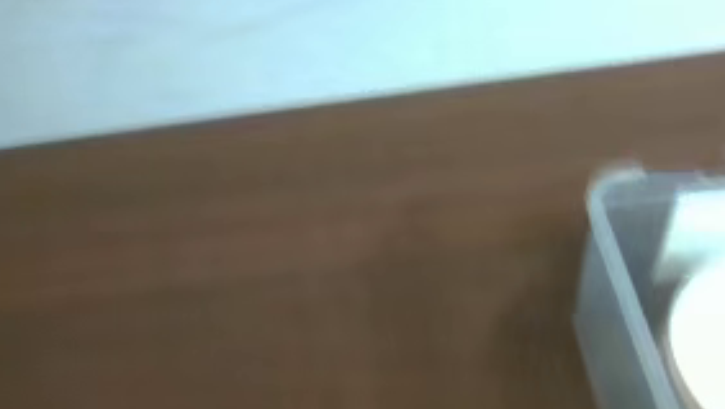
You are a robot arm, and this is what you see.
estimated depth of the point at (158, 150) (centimetres) = 57.8
estimated depth of the point at (155, 50) (centimetres) = 55.5
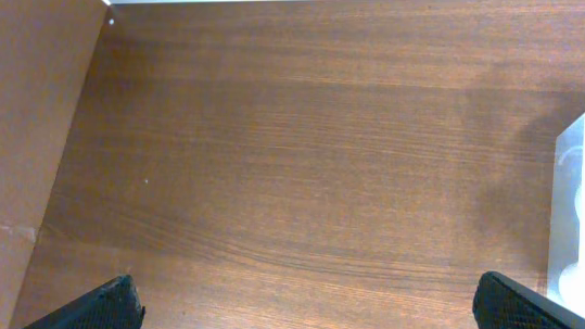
estimated depth of the point at (384, 216) (centimetres) = 45.2
estimated depth of the point at (9, 32) (centimetres) = 51.9
